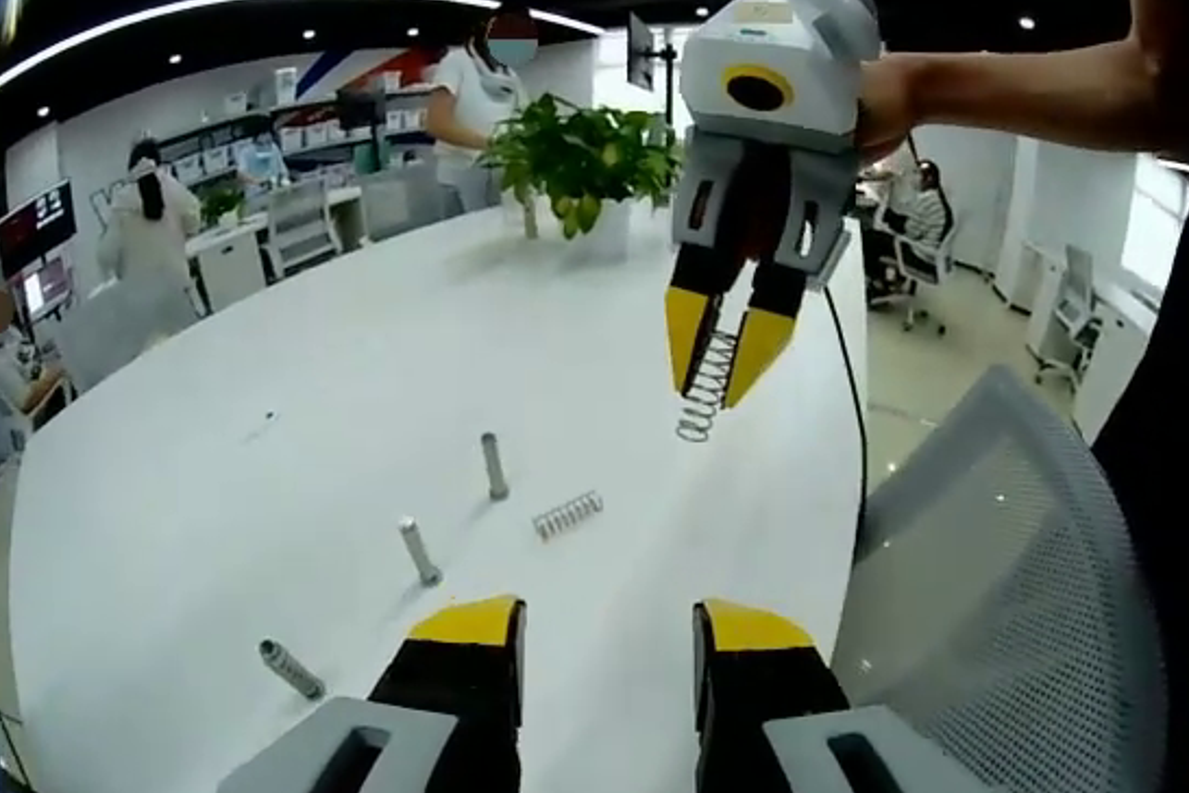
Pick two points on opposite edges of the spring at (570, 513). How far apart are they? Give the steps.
Physical size: about 5.6 cm
Endpoints: (535, 531), (602, 499)
Size in the image = sqrt((602 - 535)^2 + (531 - 499)^2) = 74 px
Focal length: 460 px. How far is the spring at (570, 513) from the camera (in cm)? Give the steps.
Distance = focal length * physical size / size in the image = 460 * 5.6 / 74 = 34.8 cm
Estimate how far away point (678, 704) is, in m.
0.210
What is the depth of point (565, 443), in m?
0.404
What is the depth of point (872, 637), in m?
0.259
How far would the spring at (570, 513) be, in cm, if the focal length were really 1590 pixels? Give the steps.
Distance = focal length * physical size / size in the image = 1590 * 5.6 / 74 = 120.3 cm
